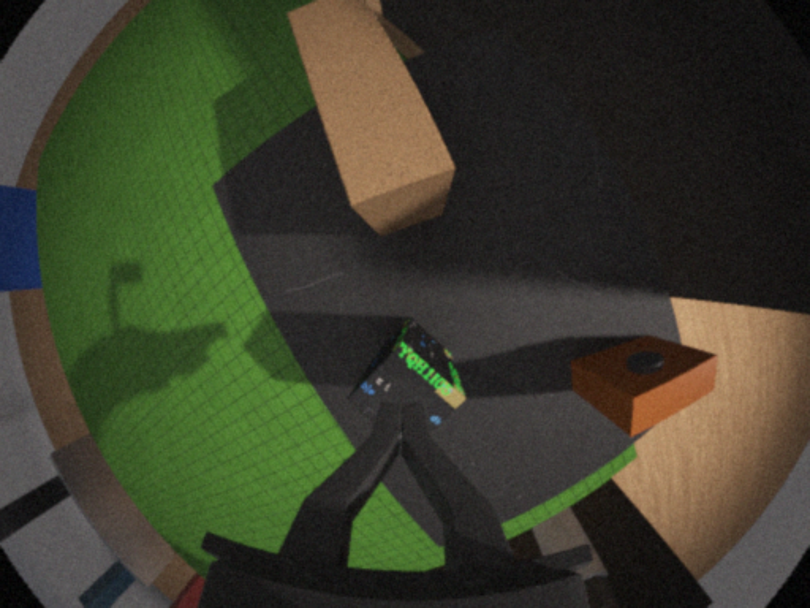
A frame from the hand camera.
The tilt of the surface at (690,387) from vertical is 90°.
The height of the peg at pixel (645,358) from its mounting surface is 0.6 cm.
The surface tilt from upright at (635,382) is 0°.
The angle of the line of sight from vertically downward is 6°.
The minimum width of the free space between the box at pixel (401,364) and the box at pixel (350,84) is 7.2 cm.
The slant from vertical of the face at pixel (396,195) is 1°.
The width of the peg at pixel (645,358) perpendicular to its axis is 3.3 cm.
